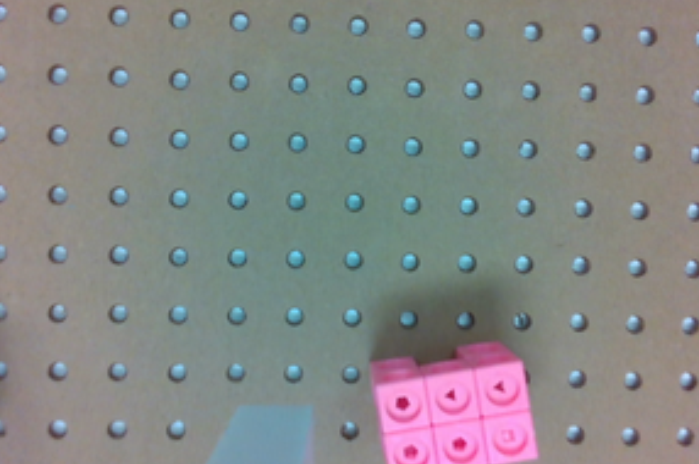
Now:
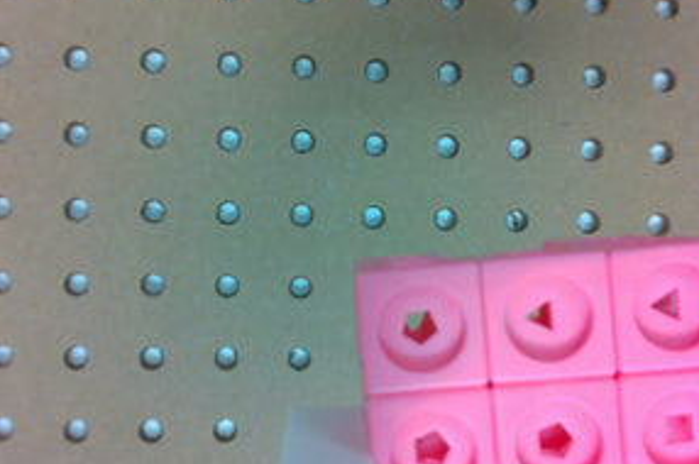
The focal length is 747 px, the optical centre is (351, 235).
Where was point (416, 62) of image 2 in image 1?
[442, 198]
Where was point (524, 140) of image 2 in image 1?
[527, 257]
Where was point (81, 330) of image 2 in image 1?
[181, 409]
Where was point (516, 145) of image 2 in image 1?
[522, 261]
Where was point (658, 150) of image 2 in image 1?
[635, 265]
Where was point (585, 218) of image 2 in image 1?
[576, 319]
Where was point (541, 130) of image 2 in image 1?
[541, 250]
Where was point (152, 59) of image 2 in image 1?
[236, 198]
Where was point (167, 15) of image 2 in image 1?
[248, 166]
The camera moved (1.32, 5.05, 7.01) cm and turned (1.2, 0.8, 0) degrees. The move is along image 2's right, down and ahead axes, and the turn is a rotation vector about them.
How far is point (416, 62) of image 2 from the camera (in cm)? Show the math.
Same point in image 1: (442, 198)
Lens distortion: small
With the camera's turn undone = (442, 198) rotated by (-1.2, -0.8, 0) degrees = (431, 214)
Disparity in y = 214 - 62 = 152 px
Pixels from centre = 214 - 235 = -21 px
Depth = (focal length × move down - pixels from centre × move ahead) / disparity = (747 × 5.05 - (-21) × 7.01) / 152 = (3772.35 - (-147.21)) / 152 = 3919.56 / 152 = 25.8 cm
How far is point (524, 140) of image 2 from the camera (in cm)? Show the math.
Same point in image 1: (527, 257)
Lens distortion: small
With the camera's turn undone = (527, 257) rotated by (-1.2, -0.8, 0) degrees = (516, 273)
Disparity in y = 273 - 140 = 133 px
Pixels from centre = 273 - 235 = 38 px
Depth = (focal length × move down - pixels from centre × move ahead) / disparity = (747 × 5.05 - 38 × 7.01) / 133 = (3772.35 - 266.38) / 133 = 3505.97 / 133 = 26.4 cm
